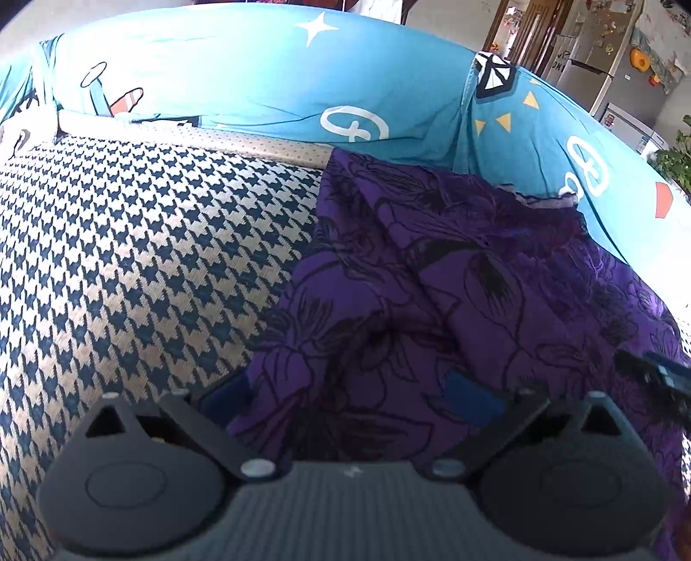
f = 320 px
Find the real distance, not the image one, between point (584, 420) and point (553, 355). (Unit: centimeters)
~15.5 cm.
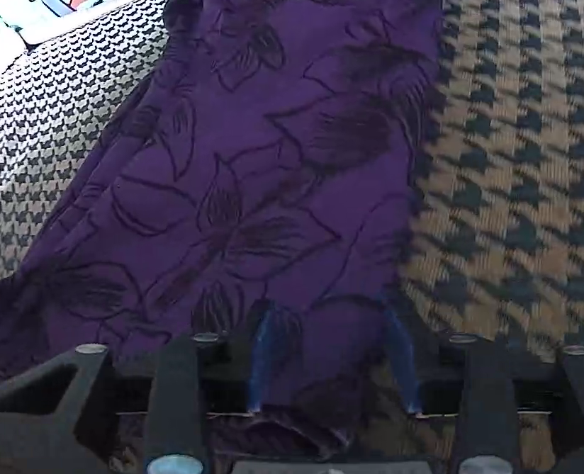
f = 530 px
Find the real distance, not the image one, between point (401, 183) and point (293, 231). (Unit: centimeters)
~5.0 cm.
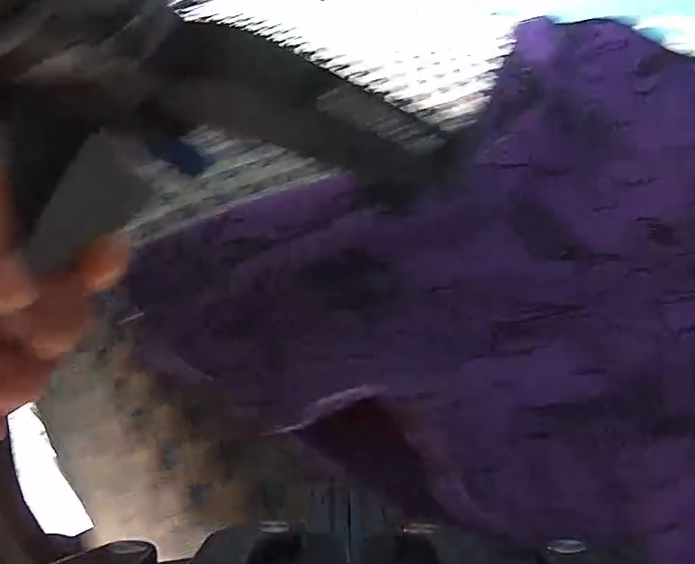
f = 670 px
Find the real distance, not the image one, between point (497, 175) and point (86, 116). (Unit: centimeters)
~19.6 cm.
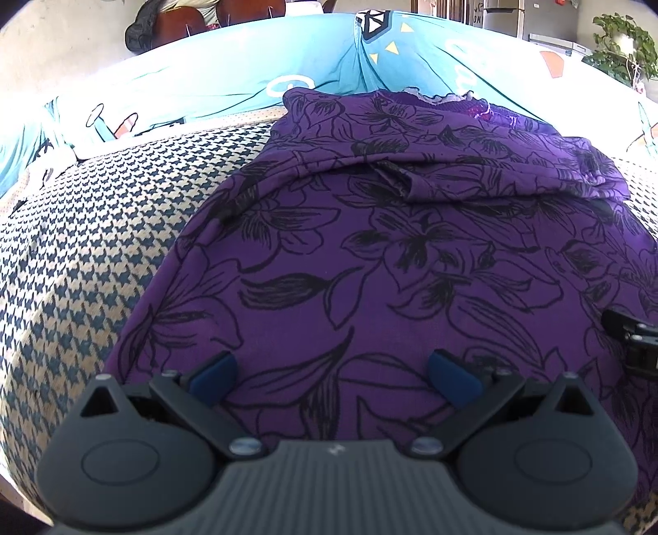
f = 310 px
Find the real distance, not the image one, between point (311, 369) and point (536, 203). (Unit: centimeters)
~25.0 cm.
